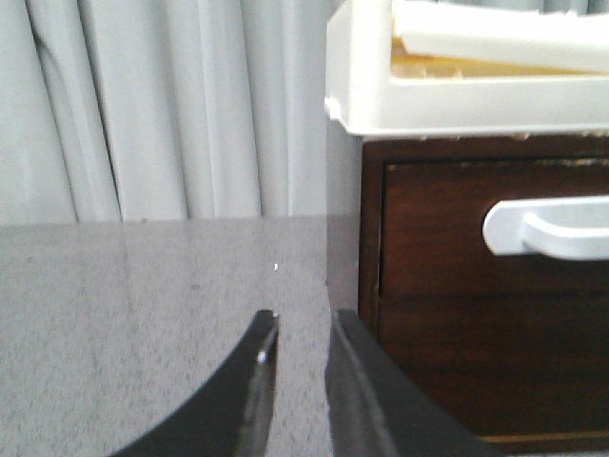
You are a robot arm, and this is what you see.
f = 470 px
Query: How far do the fingertips need to slide left or right to match up with the white handle at column 546, row 228? Tell me briefly.
Result: From here, 127 millimeters to the right.
Query: How far do the fingertips need to slide left or right to match up with the white tray at column 458, row 89? Tell me briefly.
Result: From here, 84 millimeters to the right.
Query: Quick one: in the hand's frame, is the white tray at column 458, row 89 up or down from the tool line, and how far? Answer in a sentence.
Result: The white tray at column 458, row 89 is 43 millimeters up.
